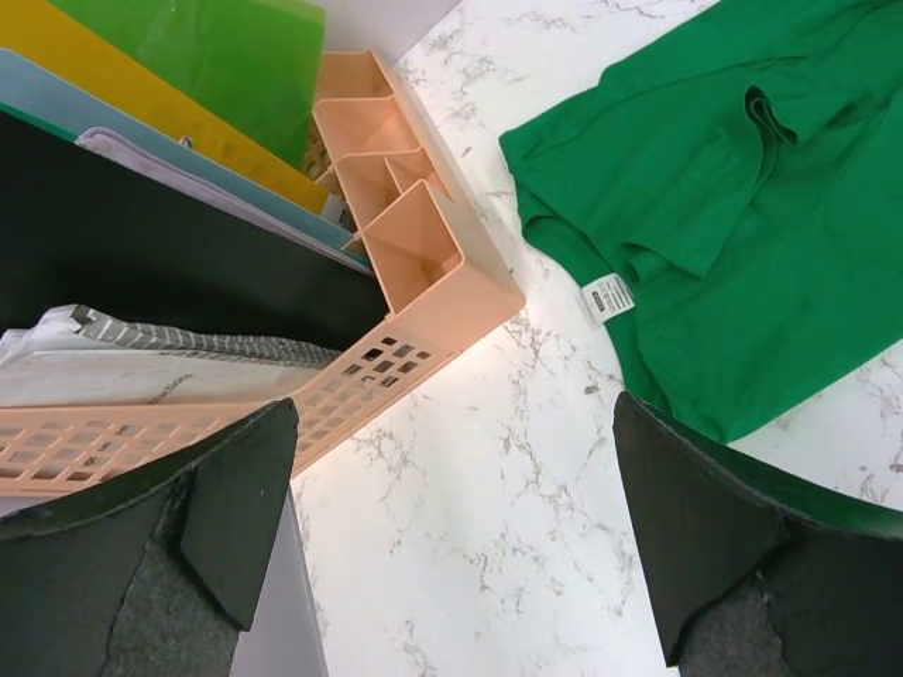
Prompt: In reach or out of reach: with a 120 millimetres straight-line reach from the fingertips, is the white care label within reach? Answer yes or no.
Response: no

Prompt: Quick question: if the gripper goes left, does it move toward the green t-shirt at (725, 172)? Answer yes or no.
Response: no

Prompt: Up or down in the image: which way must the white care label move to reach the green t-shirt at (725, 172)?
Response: up

